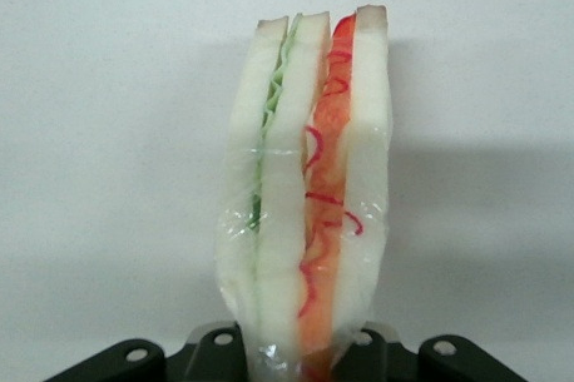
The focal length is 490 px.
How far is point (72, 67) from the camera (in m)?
0.225
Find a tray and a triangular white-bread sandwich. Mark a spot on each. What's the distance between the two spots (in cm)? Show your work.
Tray: pixel (563, 14), depth ≈ 22.0 cm
Triangular white-bread sandwich: pixel (301, 238), depth ≈ 12.3 cm
Gap across the image ≈ 14.0 cm
Depth gap = 22.0 − 12.3 = 9.7 cm
Distance = √(gap across the image² + depth gap²) = √(14.0² + 9.7²) = 17.0 cm
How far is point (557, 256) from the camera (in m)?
0.238
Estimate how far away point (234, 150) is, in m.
0.138
